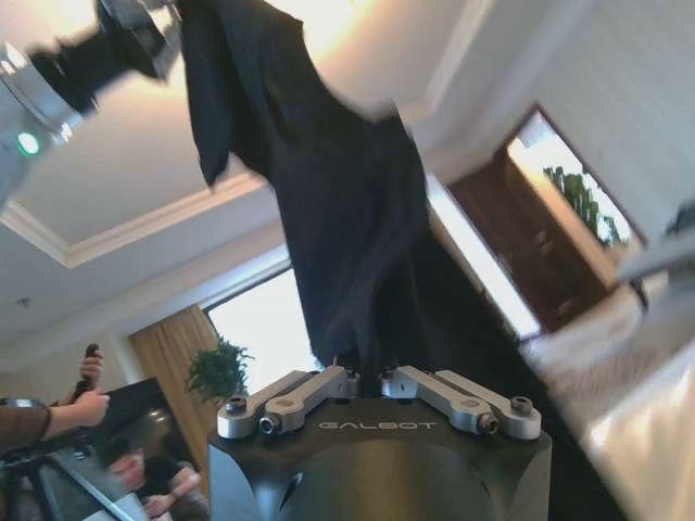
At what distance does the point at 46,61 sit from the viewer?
1.227 feet

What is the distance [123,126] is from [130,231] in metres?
1.124

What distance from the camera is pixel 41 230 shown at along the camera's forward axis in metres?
2.872

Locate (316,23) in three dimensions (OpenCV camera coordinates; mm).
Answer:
(-140, -1368, 2395)

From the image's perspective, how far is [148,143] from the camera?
2659 millimetres

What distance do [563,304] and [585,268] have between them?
44.0cm

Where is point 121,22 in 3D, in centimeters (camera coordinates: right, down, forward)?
(-19.8, -21.8, 37.8)

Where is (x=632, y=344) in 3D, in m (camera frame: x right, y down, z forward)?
(1.822, 0.505, 2.627)

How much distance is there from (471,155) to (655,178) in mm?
1940

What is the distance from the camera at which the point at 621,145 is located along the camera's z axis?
3.483 metres

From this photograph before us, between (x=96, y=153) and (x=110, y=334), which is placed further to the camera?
(x=110, y=334)

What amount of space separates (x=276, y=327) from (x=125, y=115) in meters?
3.301

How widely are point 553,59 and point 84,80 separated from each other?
4.215m

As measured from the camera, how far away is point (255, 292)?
5323mm

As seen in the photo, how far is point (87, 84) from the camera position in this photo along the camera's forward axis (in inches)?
15.44

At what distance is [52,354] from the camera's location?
156.02 inches

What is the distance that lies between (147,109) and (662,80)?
3507 mm

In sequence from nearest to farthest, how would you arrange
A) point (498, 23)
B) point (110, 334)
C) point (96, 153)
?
point (96, 153), point (498, 23), point (110, 334)

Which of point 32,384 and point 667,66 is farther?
point 32,384

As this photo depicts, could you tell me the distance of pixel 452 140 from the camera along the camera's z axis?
15.910ft

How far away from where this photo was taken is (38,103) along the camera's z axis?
373mm

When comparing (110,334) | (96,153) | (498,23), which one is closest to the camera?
(96,153)
